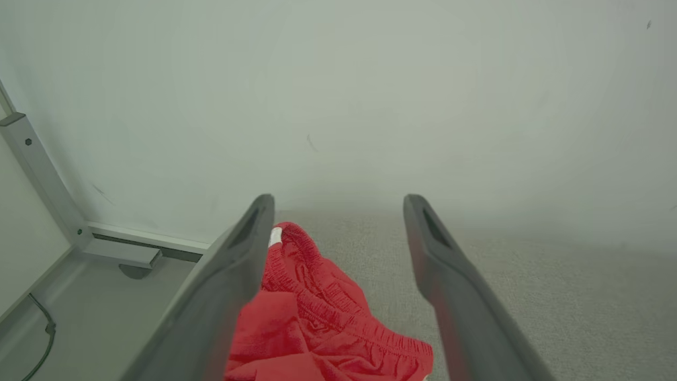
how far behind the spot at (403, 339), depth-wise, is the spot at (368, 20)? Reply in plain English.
My estimate is 0.134 meters.
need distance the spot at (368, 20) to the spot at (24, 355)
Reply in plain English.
They're about 0.811 meters apart.
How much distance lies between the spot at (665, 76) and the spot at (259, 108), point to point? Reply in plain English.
Best guess: 0.503 meters.
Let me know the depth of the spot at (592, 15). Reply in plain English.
Roughly 0.337 meters from the viewpoint.
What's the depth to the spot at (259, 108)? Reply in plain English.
I'd estimate 0.468 meters.
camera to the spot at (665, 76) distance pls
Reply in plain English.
Looks like 0.359 meters.
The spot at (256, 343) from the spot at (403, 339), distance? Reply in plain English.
Just about 0.103 meters.
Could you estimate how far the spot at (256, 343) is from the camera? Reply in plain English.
Roughly 0.223 meters from the viewpoint.
